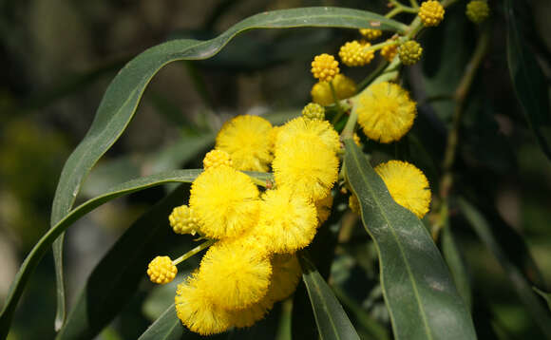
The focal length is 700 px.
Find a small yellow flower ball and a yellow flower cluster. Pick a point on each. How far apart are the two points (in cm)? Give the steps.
Small yellow flower ball: at (386, 112), depth ≈ 15.1 cm
Yellow flower cluster: at (256, 224), depth ≈ 13.7 cm
Offset across the image ≈ 3.6 cm
Depth offset = 15.1 − 13.7 = 1.4 cm
Straight-line distance = √(offset across the image² + depth offset²) = √(3.6² + 1.4²) = 3.9 cm
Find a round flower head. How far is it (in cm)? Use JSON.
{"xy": [235, 274], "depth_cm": 13.1}
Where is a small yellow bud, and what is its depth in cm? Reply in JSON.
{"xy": [356, 53], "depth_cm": 15.6}
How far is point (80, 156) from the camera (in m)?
0.15
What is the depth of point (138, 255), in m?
0.17
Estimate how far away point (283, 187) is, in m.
0.14
